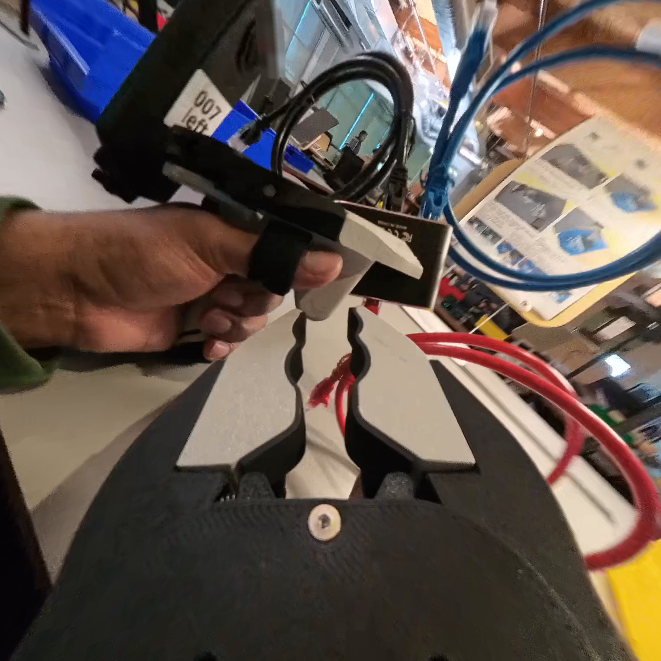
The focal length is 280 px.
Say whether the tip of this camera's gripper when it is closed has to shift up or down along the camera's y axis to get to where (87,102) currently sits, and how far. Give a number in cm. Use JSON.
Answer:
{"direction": "up", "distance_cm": 26.2}

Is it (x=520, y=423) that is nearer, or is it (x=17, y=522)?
(x=17, y=522)

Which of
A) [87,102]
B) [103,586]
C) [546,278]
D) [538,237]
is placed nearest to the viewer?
[103,586]

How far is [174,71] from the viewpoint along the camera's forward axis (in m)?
0.131

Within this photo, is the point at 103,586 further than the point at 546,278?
No

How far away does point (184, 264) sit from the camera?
0.409ft

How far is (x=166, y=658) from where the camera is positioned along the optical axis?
37 mm

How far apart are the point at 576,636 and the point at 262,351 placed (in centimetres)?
9.1

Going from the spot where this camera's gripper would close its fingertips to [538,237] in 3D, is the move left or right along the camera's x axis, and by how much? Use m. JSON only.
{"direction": "right", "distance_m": 0.432}

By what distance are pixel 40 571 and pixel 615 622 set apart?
47.3 cm

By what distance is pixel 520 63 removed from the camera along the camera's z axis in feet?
12.140

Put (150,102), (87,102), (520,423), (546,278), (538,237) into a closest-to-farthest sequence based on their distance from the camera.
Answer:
(150,102) < (546,278) < (87,102) < (520,423) < (538,237)

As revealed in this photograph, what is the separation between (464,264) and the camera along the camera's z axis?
0.179 meters

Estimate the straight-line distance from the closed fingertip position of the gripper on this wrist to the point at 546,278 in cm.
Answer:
13.6

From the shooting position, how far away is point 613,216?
1.752 ft

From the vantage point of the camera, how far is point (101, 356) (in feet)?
0.524

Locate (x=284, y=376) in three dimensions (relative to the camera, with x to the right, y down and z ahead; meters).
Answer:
(-0.014, 0.015, 0.087)

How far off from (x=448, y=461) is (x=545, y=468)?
53.9cm

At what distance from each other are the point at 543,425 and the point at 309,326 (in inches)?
24.44

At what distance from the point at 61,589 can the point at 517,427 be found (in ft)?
2.021

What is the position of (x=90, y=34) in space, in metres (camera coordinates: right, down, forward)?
(-0.358, -0.439, 0.412)

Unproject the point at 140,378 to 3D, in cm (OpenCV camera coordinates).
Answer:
(-11.4, 2.9, 16.7)

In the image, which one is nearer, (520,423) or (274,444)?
(274,444)

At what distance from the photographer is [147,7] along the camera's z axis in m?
2.359

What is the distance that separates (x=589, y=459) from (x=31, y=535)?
223.6 centimetres

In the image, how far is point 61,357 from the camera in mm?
145

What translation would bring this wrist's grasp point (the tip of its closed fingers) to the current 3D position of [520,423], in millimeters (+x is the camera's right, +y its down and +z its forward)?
(366, 188, 389)
